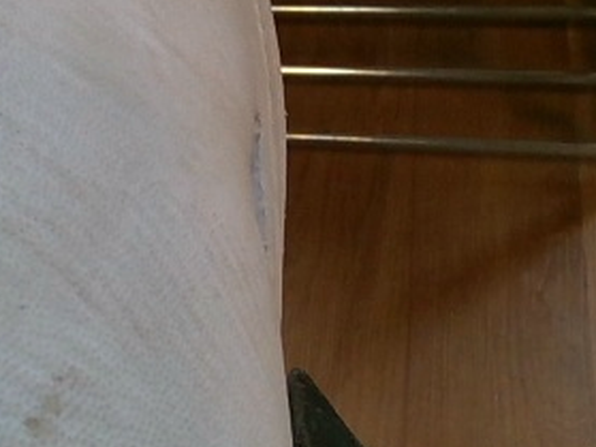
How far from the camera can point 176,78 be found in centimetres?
7.6

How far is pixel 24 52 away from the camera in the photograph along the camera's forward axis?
0.066 metres

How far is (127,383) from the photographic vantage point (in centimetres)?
6.3

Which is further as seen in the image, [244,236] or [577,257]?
[577,257]

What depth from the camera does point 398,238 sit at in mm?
622

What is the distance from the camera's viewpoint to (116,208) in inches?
2.61

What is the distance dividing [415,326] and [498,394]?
6.8cm

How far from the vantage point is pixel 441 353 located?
1.895 feet

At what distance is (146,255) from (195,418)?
0.52 inches

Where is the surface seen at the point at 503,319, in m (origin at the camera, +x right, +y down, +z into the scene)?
(0.134, 0.064, 0.587)

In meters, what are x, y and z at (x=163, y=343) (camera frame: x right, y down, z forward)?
(-0.011, 0.009, 0.066)

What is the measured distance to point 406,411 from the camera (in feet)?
1.837

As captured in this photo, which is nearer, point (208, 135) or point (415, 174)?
point (208, 135)

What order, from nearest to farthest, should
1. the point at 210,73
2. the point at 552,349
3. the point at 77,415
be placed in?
the point at 77,415 → the point at 210,73 → the point at 552,349

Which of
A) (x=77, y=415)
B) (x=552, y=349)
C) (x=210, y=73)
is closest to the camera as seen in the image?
(x=77, y=415)

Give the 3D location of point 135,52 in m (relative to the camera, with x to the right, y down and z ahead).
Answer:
(-0.014, -0.015, 0.073)

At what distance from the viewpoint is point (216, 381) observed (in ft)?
0.227

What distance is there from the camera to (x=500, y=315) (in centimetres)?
58.7

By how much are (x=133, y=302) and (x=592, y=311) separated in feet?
1.840

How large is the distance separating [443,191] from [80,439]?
23.33 inches

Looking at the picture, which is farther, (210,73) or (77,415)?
(210,73)
